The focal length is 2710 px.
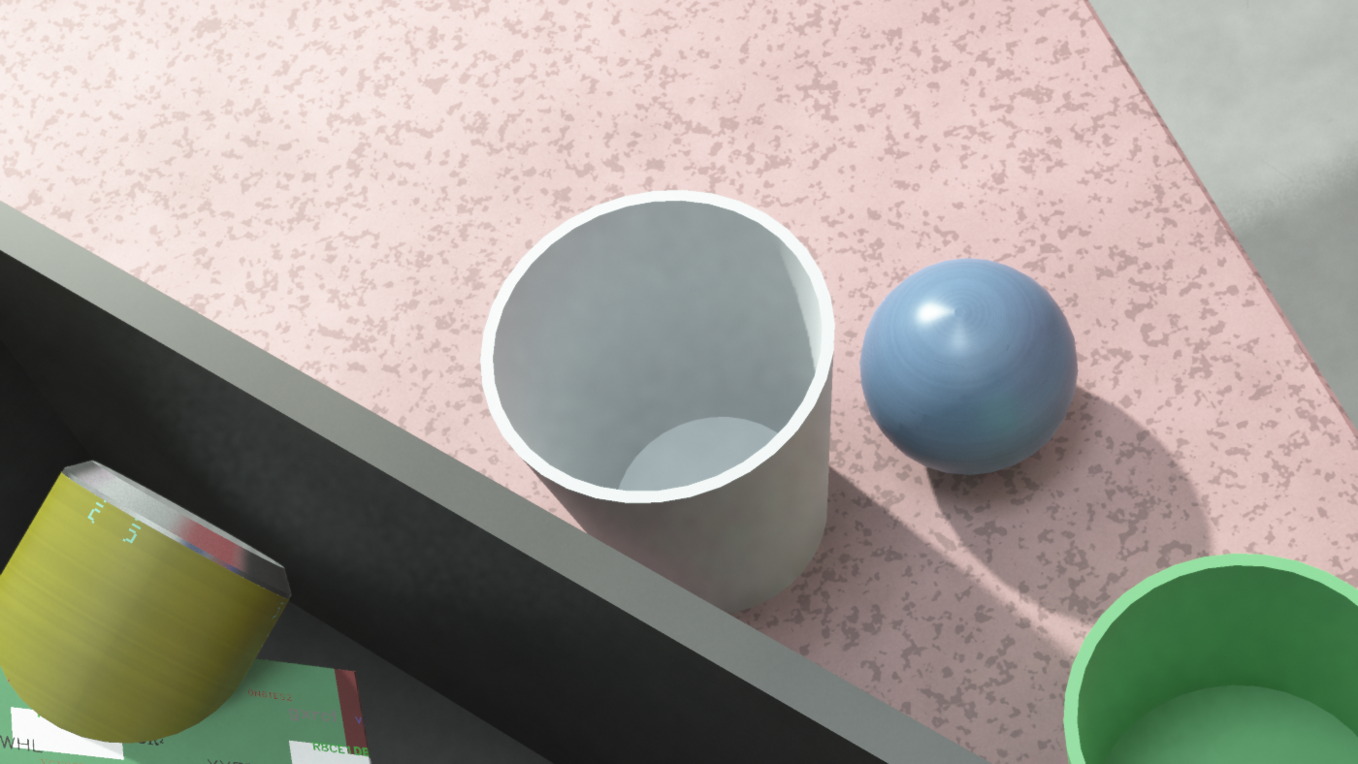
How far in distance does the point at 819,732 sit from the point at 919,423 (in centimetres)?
18.1

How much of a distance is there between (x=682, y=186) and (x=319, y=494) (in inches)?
8.26

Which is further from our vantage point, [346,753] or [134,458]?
[134,458]

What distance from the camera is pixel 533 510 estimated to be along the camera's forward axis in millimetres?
549

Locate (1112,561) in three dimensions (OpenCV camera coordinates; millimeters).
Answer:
(113, 47, 707)

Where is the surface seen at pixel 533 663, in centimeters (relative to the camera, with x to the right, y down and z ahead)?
(-3.3, 6.5, 62.1)

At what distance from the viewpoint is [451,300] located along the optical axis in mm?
781

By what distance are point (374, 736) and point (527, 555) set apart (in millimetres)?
187

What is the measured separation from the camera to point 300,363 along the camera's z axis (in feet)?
2.556

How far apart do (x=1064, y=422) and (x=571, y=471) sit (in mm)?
135

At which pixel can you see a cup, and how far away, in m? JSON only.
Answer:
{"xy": [673, 387], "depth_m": 0.731}

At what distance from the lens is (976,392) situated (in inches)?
26.85

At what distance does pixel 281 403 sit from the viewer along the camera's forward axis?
22.49 inches

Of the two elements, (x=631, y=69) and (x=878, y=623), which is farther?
(x=631, y=69)

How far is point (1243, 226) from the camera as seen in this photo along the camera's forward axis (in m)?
1.510

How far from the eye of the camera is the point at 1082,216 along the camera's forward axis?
2.491 ft

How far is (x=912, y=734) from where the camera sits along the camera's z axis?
1.680ft
